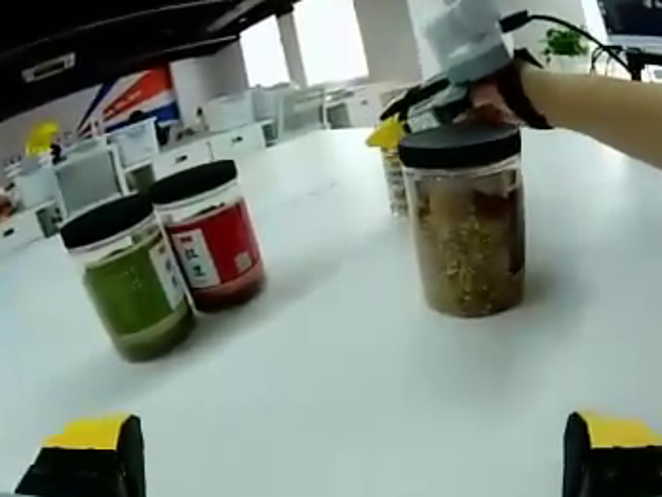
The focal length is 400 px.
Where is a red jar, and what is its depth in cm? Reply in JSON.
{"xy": [200, 206], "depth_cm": 31.6}
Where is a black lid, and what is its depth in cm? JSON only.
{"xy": [459, 145], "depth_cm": 22.7}
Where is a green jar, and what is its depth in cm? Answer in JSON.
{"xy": [120, 250], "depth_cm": 26.3}
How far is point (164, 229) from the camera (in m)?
0.318
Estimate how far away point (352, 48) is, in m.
5.077
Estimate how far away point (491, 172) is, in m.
0.232
